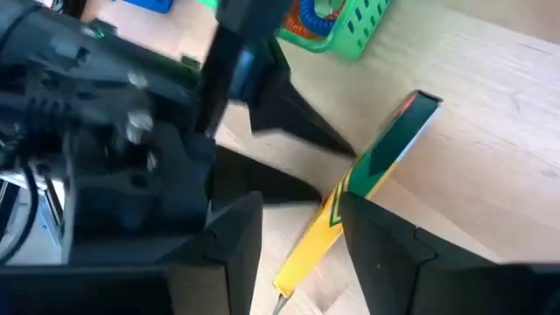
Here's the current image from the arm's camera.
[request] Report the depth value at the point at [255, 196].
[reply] 98 mm
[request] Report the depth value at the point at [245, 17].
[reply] 99 mm
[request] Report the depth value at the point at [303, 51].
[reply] 206 mm
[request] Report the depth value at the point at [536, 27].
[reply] 132 mm
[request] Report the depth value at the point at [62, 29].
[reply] 104 mm
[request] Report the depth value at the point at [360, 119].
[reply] 177 mm
